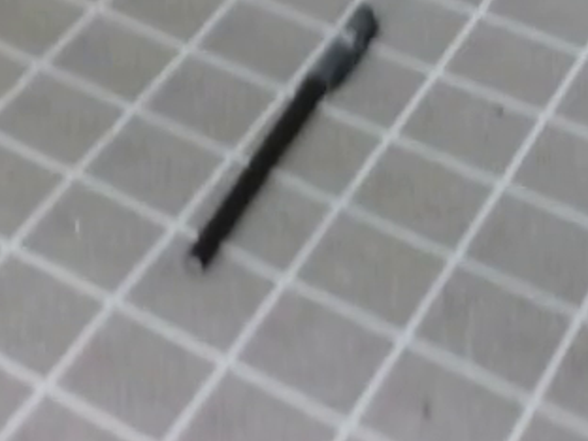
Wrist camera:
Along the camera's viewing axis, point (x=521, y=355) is 35.0 centimeters out.
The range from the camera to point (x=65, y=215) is 38.4 centimeters.
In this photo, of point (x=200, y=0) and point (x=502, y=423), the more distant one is point (x=200, y=0).
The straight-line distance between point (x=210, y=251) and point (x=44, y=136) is 8.0 centimeters.
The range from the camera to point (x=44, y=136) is 40.5 centimeters.
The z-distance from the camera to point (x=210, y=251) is 37.3 centimeters.
